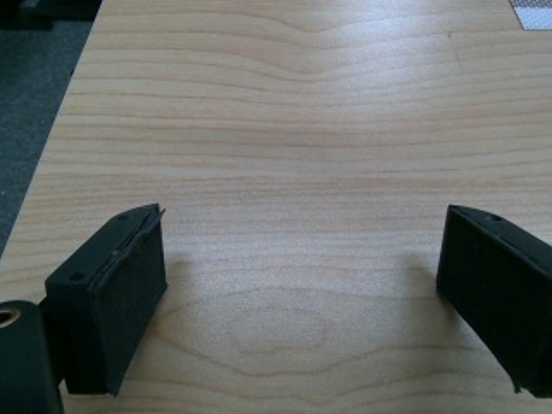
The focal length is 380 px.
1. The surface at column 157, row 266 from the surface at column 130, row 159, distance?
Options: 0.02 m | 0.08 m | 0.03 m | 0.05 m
0.05 m
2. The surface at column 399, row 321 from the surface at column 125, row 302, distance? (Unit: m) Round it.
0.07 m
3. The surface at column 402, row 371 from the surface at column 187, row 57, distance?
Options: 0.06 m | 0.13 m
0.13 m
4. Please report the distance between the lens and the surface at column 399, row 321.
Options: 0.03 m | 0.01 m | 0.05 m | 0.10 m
0.10 m
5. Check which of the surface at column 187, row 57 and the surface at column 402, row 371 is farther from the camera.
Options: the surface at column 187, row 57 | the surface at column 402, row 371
the surface at column 187, row 57
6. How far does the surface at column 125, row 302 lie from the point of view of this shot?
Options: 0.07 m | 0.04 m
0.07 m
